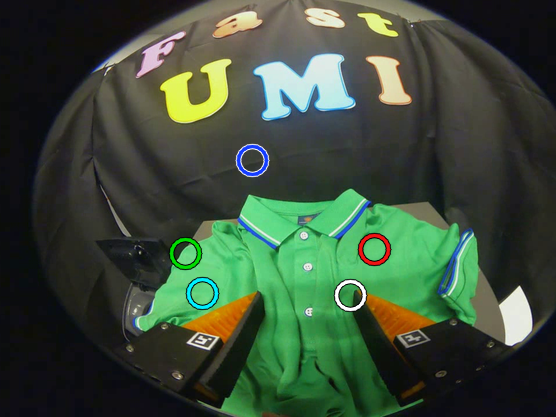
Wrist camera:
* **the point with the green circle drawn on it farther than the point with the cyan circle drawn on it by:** 0.062 m
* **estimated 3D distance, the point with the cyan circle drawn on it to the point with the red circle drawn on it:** 0.204 m
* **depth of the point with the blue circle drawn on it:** 0.741 m
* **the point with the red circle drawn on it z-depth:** 0.186 m
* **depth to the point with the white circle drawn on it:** 0.150 m
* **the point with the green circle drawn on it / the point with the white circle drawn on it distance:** 0.226 m
